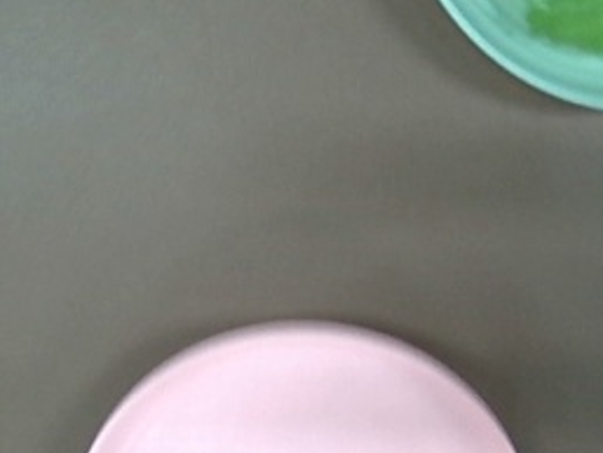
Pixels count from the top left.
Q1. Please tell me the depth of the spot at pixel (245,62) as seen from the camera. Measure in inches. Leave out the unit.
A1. 14.8

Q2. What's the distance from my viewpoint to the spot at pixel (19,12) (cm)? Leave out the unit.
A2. 37.0

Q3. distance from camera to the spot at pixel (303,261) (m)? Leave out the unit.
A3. 0.385

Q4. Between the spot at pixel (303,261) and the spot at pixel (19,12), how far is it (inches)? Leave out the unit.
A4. 5.8

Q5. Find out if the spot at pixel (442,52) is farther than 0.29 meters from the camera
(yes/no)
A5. Yes

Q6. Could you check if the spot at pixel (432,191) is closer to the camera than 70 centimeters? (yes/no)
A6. Yes

